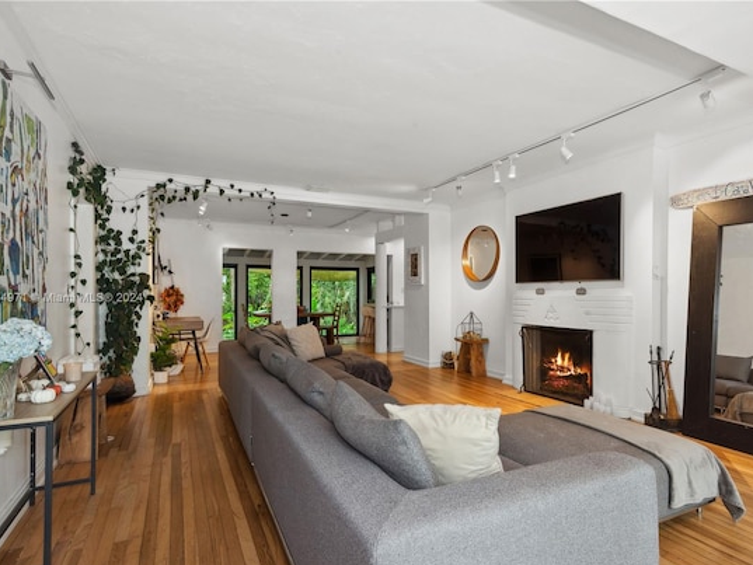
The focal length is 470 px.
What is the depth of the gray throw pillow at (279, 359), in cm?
312.3
